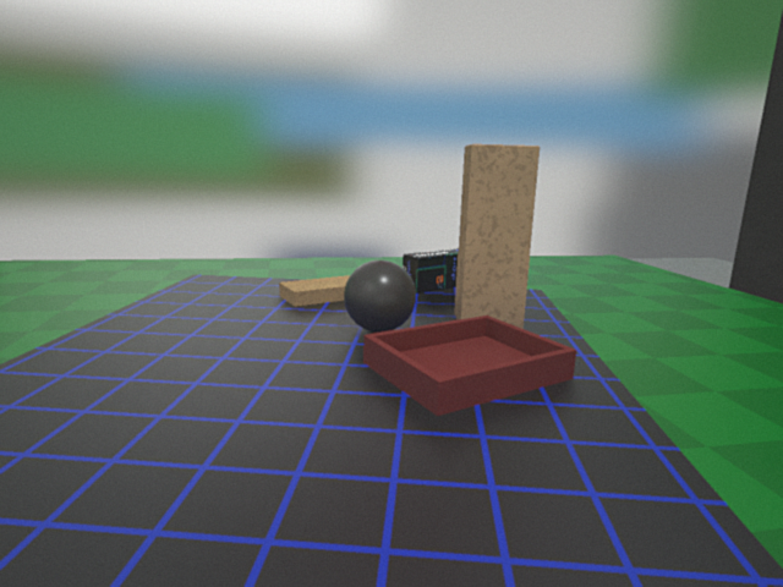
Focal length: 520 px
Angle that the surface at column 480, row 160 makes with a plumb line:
0°
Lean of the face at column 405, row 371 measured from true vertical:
1°
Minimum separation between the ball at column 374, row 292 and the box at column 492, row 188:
2.9 centimetres
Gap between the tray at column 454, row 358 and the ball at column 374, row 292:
2.0 centimetres
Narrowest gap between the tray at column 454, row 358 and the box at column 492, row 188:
1.9 centimetres
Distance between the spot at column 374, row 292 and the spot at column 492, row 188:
9.1 centimetres
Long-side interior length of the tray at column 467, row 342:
7.3 centimetres
